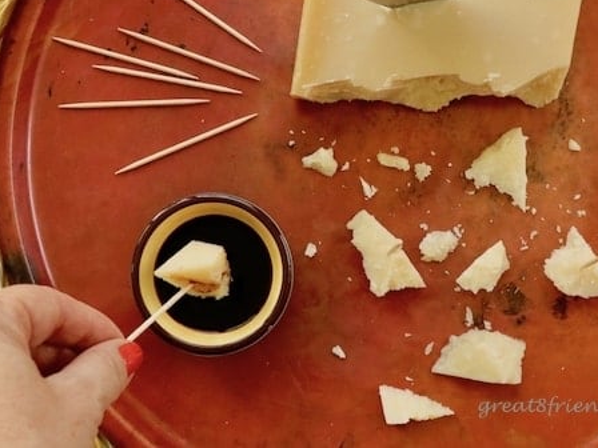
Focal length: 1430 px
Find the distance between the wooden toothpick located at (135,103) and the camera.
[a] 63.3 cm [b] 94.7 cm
a
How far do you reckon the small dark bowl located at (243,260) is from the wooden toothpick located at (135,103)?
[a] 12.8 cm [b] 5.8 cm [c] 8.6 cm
c
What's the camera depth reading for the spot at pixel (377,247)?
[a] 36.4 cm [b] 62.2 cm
b
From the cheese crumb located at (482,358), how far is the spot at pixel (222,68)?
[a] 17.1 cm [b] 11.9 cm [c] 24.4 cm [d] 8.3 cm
a
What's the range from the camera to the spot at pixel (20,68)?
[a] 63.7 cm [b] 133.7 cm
a
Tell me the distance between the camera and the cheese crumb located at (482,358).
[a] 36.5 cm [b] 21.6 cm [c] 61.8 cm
c
